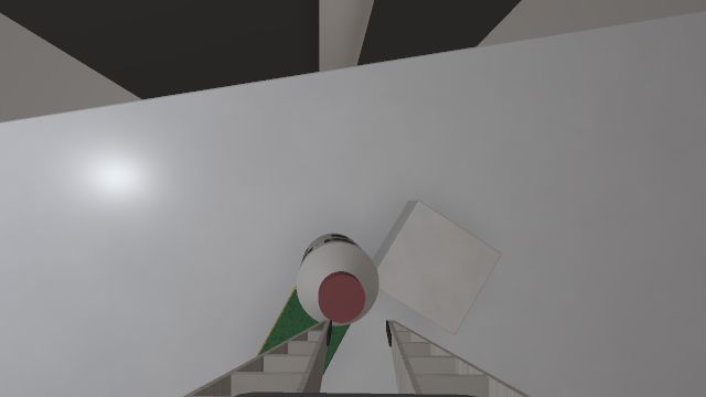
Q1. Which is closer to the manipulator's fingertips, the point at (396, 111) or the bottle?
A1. bottle

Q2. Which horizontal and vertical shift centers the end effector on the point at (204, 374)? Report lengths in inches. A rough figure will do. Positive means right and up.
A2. [-6, -4]

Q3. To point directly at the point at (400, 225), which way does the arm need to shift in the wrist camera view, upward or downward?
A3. up

